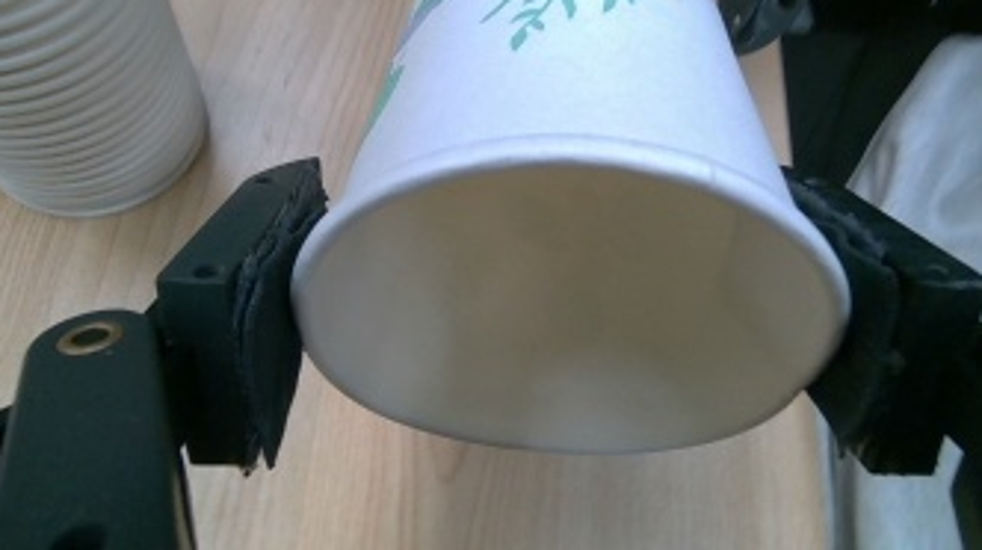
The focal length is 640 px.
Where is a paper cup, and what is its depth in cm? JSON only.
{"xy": [569, 282], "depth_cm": 7.2}
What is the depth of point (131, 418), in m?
0.057
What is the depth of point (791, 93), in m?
0.291
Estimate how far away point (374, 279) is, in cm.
7.4
